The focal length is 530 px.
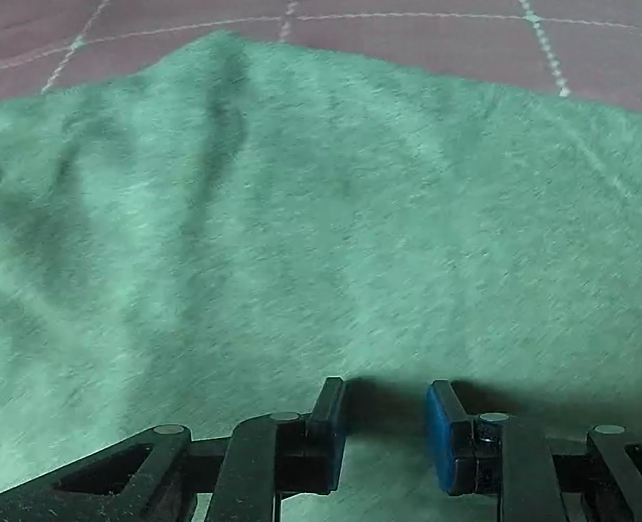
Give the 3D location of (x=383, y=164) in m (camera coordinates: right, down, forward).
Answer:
(0.022, -0.035, 0.188)

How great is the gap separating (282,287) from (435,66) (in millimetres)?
146

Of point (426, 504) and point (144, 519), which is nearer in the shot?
point (144, 519)

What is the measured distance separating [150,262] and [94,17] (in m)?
0.248

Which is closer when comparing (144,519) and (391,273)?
(144,519)

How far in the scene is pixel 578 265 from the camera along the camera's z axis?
156mm

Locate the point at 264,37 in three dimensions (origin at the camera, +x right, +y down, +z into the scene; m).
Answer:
(-0.034, -0.122, 0.272)

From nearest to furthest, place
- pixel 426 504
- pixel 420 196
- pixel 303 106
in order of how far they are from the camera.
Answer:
pixel 426 504
pixel 420 196
pixel 303 106

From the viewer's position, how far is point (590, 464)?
8.4cm

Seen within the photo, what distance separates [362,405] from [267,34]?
0.216 meters

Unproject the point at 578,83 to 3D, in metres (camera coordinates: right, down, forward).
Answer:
(0.124, -0.089, 0.227)

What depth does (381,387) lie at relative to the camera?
0.463 feet

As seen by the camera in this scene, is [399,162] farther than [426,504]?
Yes

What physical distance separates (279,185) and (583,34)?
204mm

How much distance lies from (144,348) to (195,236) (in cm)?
4.3

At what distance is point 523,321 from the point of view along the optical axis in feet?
0.484

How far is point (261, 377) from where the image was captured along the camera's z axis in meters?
0.148

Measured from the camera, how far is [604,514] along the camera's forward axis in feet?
0.234

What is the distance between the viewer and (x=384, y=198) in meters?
0.178

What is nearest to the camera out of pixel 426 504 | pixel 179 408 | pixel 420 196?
pixel 426 504

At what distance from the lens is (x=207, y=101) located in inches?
8.66

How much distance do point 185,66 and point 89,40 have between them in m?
0.124

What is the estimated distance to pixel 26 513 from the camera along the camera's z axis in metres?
0.063
